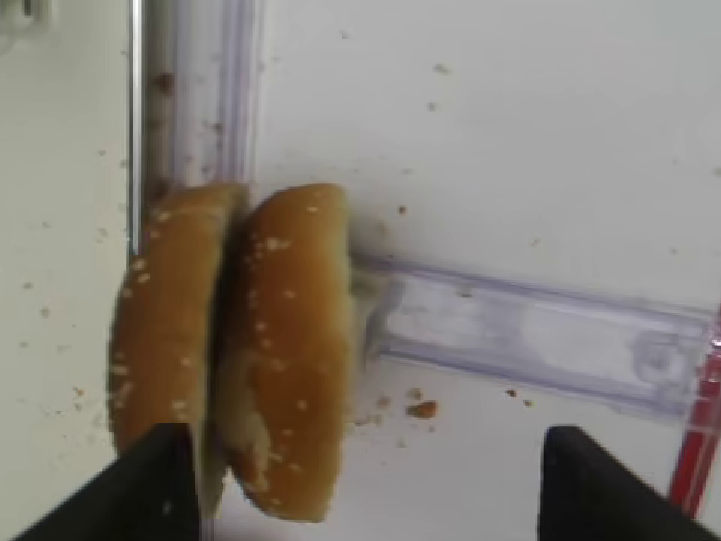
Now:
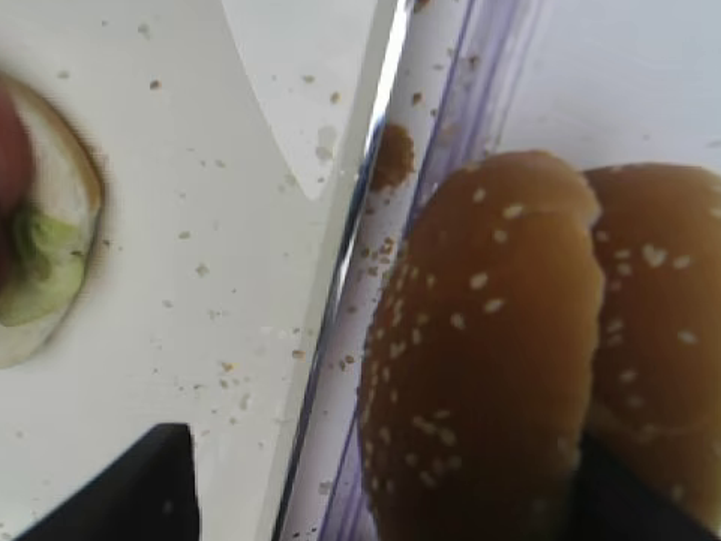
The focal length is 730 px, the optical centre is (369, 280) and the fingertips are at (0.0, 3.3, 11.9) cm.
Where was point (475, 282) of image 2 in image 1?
[137, 266]
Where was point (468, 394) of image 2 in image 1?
[135, 341]
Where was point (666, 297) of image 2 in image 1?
[277, 269]
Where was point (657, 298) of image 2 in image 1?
[273, 271]
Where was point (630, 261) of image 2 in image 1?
[261, 249]
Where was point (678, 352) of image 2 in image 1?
[285, 305]
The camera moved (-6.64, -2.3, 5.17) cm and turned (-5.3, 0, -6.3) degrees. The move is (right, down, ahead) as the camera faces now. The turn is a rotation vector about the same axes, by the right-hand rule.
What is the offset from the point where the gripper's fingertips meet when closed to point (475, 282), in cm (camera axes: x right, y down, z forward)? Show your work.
In image 1: (137, 266)
Lens distortion: small
With the camera's turn undone = (137, 266) rotated by (5.3, 0, 6.3) degrees = (142, 173)
Disparity in x = 142 - 475 = -333 px
Pixels from centre = 142 - 369 = -227 px
Depth = (focal length * move right - pixels from centre * move ahead) / disparity = (730 * (-6.64) - (-227) * 5.17) / (-333) = (-4847.2 - (-1173.59)) / (-333) = -3673.61 / (-333) = 11.0 cm
Right of the camera = (x - centre x) * depth / focal length = (475 - 369) * 11.0 / 730 = 1.6 cm
Down from the camera = (y - centre y) * depth / focal length = (282 - 280) * 11.0 / 730 = 0.0 cm
From the fingertips = (right, down, depth) - fingertips = (1.6, 0.0, 11.0) - (0.0, 3.3, 11.9) = (1.6, -3.3, -0.9) cm
Between the fingers? no
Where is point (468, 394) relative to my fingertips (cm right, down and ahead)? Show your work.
In image 1: (135, 341)
Lens distortion: small
With the camera's turn undone = (135, 341) rotated by (5.3, 0, 6.3) degrees = (134, 247)
Disparity in x = 134 - 468 = -334 px
Pixels from centre = 134 - 369 = -235 px
Depth = (focal length * move right - pixels from centre * move ahead) / disparity = (730 * (-6.64) - (-235) * 5.17) / (-334) = (-4847.2 - (-1214.95)) / (-334) = -3632.25 / (-334) = 10.9 cm
Right of the camera = (x - centre x) * depth / focal length = (468 - 369) * 10.9 / 730 = 1.5 cm
Down from the camera = (y - centre y) * depth / focal length = (394 - 280) * 10.9 / 730 = 1.7 cm
From the fingertips = (right, down, depth) - fingertips = (1.5, 1.7, 10.9) - (0.0, 3.3, 11.9) = (1.5, -1.6, -1.0) cm
Between the fingers? no
